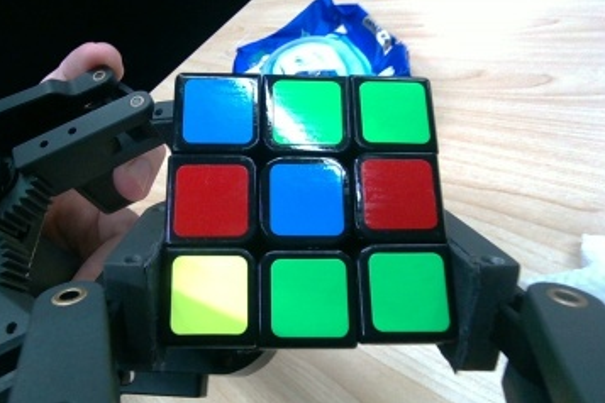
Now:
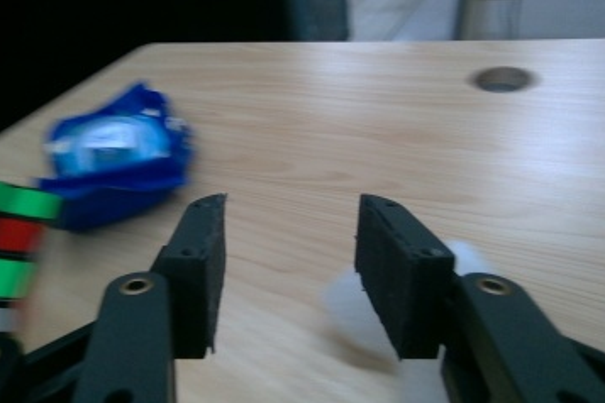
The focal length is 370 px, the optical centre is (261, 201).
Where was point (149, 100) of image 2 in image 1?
[340, 16]
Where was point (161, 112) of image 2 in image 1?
[353, 28]
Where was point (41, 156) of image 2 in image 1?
hidden
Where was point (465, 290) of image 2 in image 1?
on the gripper
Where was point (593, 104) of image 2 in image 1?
out of view
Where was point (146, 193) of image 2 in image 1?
hidden
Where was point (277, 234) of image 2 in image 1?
[559, 164]
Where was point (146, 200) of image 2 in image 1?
hidden
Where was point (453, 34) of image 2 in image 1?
out of view
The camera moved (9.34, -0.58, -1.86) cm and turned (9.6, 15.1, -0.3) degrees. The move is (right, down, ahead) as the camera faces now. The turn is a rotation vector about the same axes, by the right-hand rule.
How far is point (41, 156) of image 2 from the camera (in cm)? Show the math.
In image 1: hidden, so can't triangulate
Depth ≈ 42.1 cm
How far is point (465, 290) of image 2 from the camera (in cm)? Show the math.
In image 1: it moves with the camera, so can't triangulate
Depth ≈ 6.9 cm
